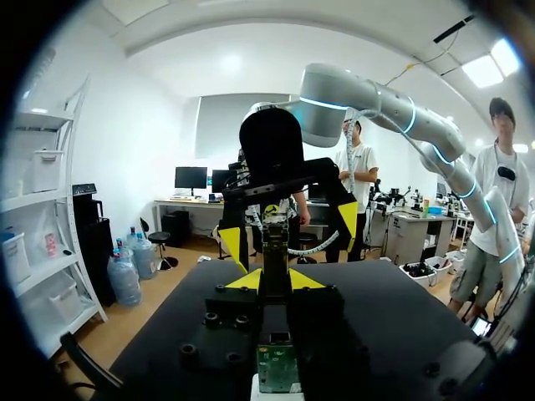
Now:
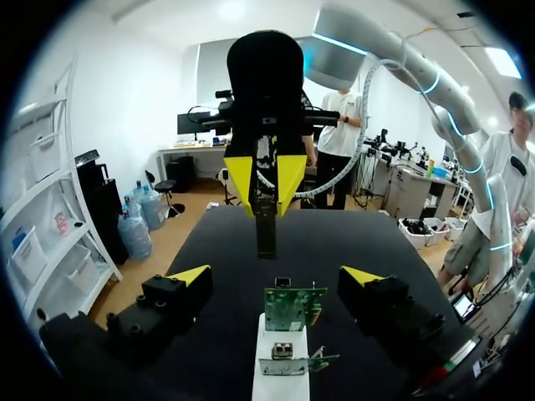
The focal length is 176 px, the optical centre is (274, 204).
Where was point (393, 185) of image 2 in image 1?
[390, 234]
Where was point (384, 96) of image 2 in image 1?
[375, 146]
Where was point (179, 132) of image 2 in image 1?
[176, 185]
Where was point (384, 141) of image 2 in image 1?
[377, 191]
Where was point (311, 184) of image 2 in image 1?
[307, 242]
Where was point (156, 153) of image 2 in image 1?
[153, 202]
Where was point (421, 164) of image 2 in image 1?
[416, 207]
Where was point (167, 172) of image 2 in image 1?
[162, 224]
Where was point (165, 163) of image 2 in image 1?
[161, 214]
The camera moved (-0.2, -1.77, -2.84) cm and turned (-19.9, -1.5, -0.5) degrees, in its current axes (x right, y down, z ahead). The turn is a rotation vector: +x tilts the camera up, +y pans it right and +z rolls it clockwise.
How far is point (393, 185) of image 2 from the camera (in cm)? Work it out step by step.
Match in image 1: (390, 234)
Lens distortion: too large to triangulate
Estimated depth ≈ 166.6 cm
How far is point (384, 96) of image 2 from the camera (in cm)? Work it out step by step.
Match in image 1: (375, 146)
Lens distortion: too large to triangulate
Estimated depth ≈ 206.1 cm
